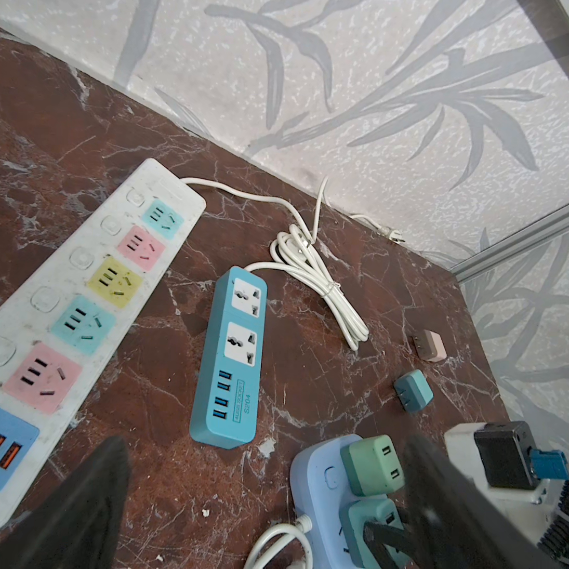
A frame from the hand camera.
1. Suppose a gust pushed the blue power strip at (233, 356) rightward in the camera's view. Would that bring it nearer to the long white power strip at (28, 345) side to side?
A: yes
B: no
B: no
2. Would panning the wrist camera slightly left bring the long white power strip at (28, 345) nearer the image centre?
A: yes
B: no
A: yes
